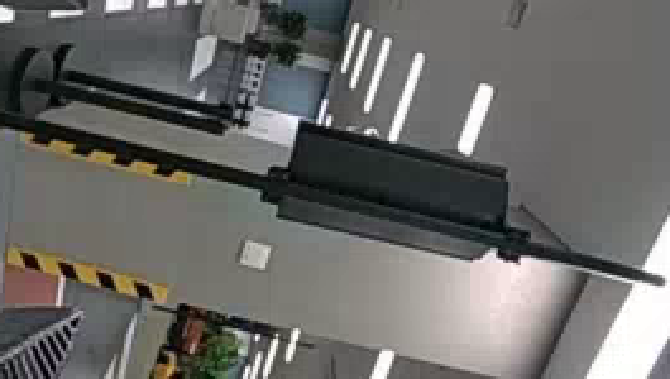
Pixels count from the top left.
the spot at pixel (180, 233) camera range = 242 centimeters
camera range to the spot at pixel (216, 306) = 255 centimeters
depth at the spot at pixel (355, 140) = 175 centimeters
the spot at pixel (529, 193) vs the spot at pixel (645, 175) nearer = the spot at pixel (645, 175)
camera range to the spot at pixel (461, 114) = 472 centimeters
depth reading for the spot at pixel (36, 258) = 241 centimeters
